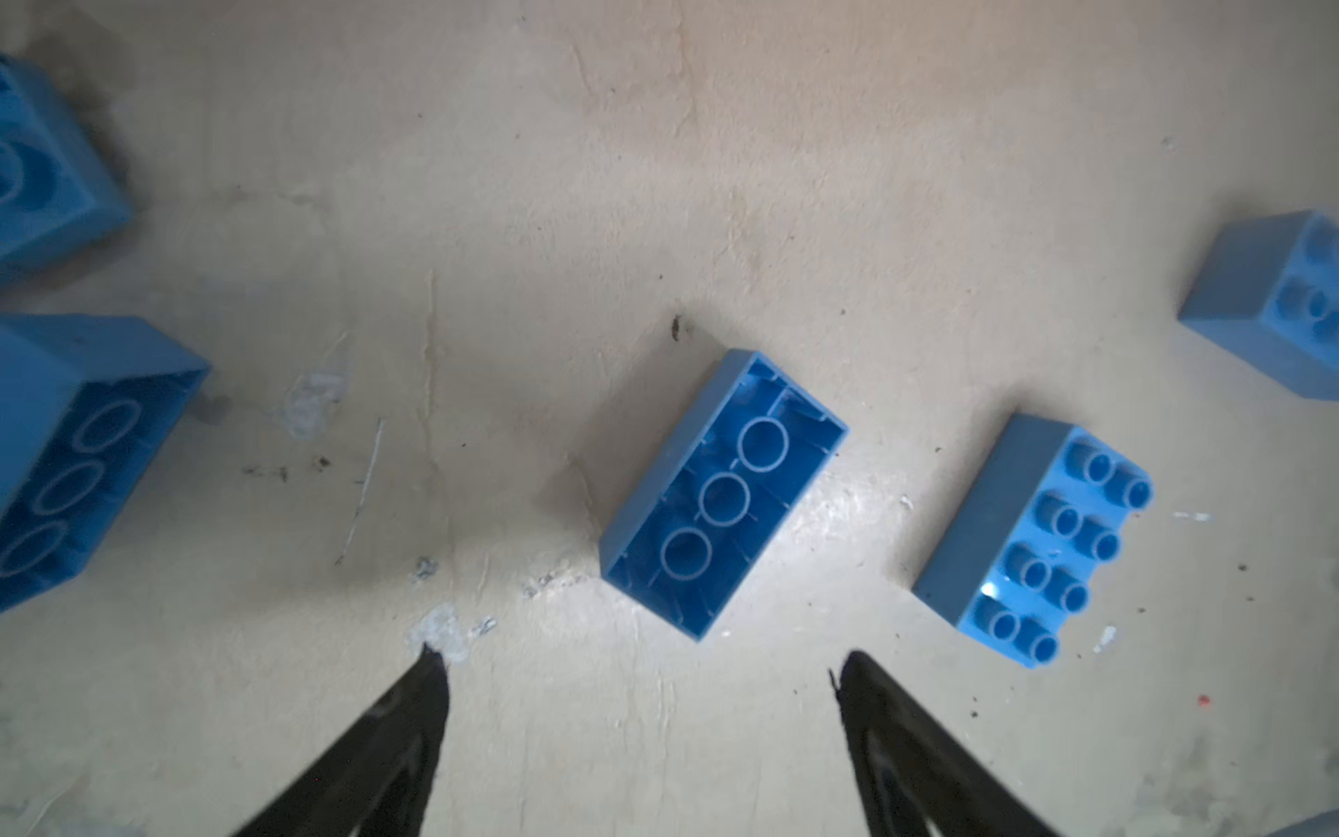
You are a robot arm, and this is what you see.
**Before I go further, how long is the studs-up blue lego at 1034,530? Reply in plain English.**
I'd guess 0.062 metres.

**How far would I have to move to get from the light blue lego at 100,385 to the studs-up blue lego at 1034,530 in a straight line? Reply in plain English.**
I get 0.232 metres.

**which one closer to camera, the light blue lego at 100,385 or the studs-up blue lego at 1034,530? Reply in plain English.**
It's the light blue lego.

